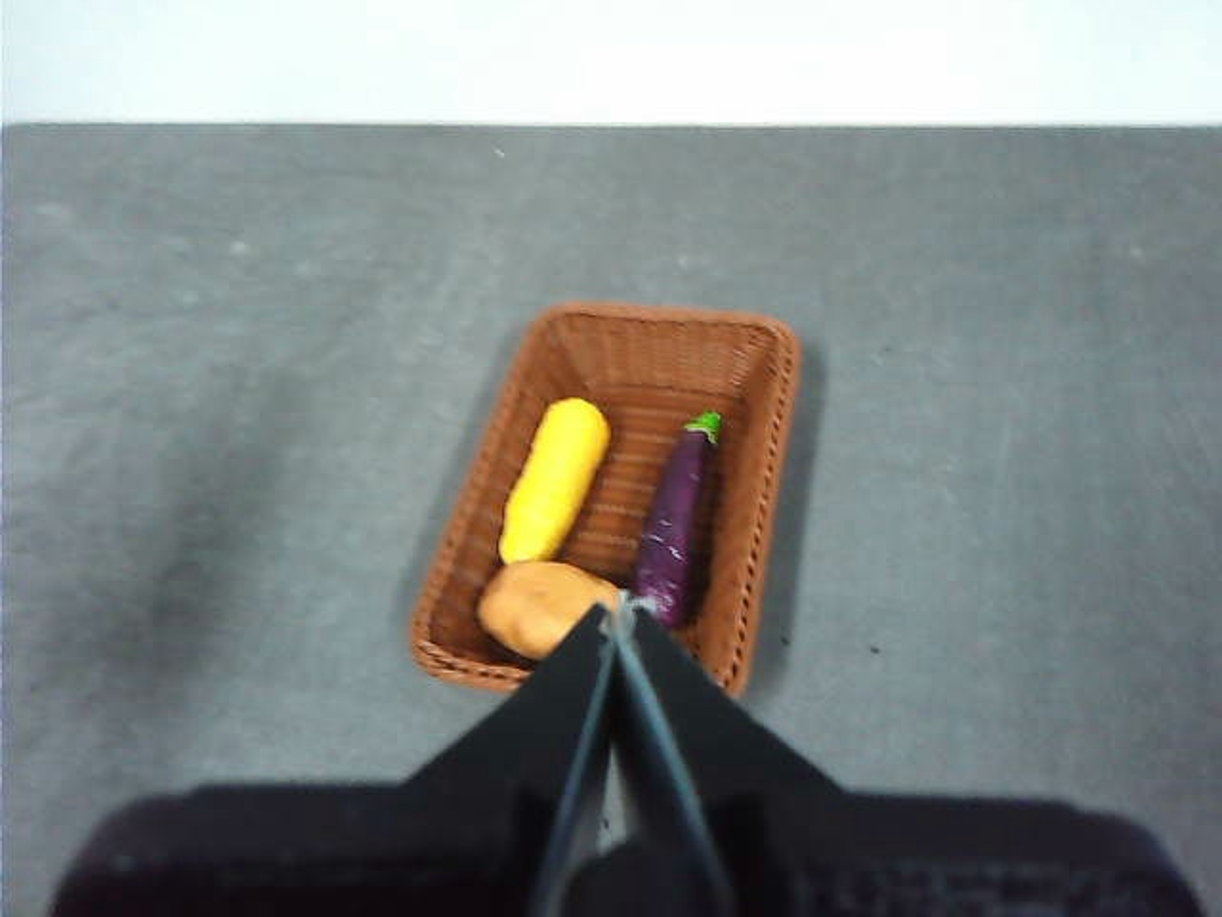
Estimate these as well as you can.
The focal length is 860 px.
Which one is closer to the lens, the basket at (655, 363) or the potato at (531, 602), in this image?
For the basket at (655, 363) versus the potato at (531, 602), closer to the camera is the potato.

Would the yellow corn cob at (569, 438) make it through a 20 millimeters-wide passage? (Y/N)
N

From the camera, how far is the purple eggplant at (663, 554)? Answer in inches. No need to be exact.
Along the camera's viewing axis, the purple eggplant at (663, 554) is 20 inches out.

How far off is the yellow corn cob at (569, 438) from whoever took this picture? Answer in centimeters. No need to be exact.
The depth of the yellow corn cob at (569, 438) is 56 centimeters.

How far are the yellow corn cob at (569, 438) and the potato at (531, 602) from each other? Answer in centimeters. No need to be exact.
Taking depth into account, the yellow corn cob at (569, 438) and the potato at (531, 602) are 13 centimeters apart.

